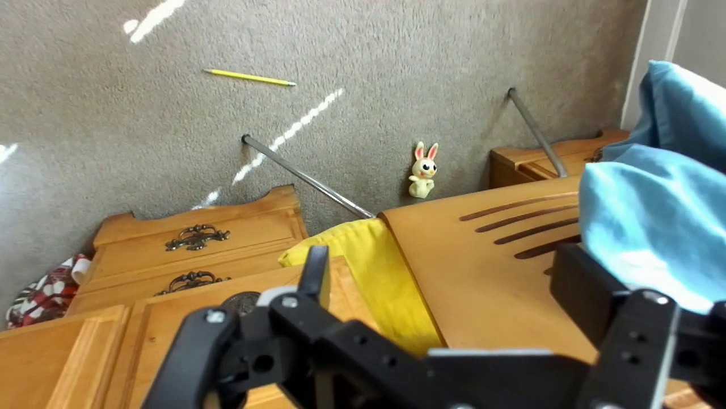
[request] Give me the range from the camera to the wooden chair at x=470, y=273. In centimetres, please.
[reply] Roughly 36.0 centimetres.
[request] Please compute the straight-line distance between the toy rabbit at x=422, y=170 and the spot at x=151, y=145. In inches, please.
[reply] Straight line: 21.5 inches.
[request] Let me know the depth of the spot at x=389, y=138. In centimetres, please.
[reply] Somewhere near 89.8 centimetres.
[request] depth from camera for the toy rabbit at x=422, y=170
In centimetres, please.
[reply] That's 92.9 centimetres.
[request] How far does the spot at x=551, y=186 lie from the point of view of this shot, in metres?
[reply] About 0.505 metres.
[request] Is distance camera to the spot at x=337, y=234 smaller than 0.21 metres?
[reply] no
